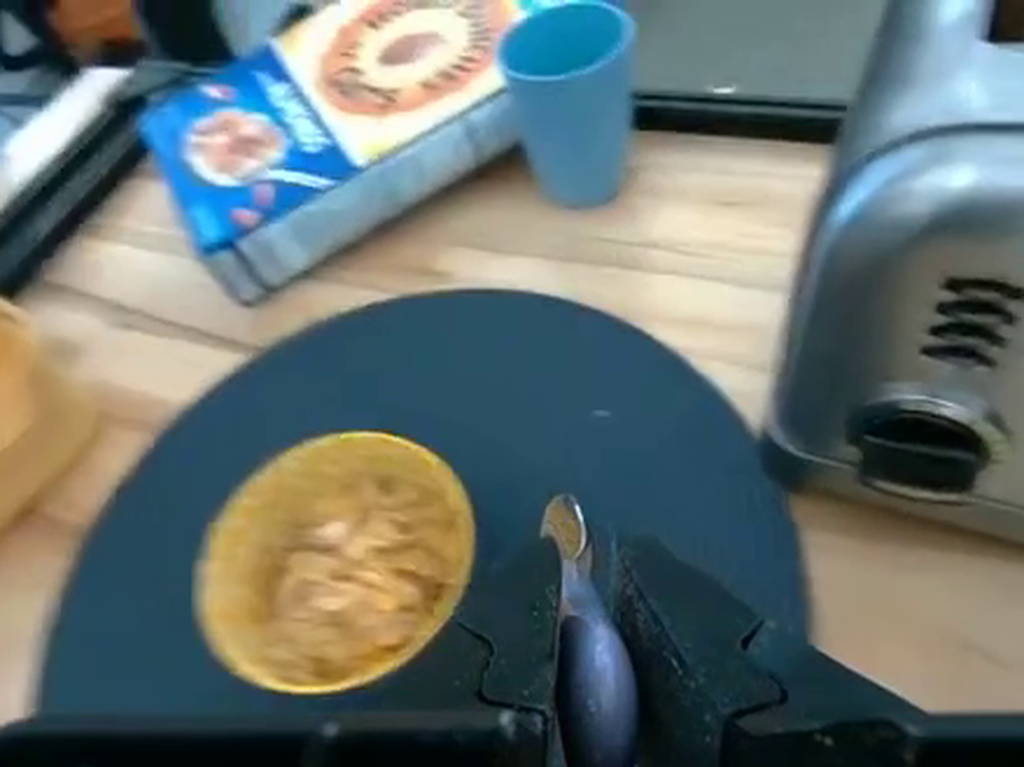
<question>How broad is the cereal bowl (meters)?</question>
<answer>0.121 meters.</answer>
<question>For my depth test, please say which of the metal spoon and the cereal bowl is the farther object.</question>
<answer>The cereal bowl.</answer>
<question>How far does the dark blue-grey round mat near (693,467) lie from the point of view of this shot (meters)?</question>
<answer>0.370 meters.</answer>
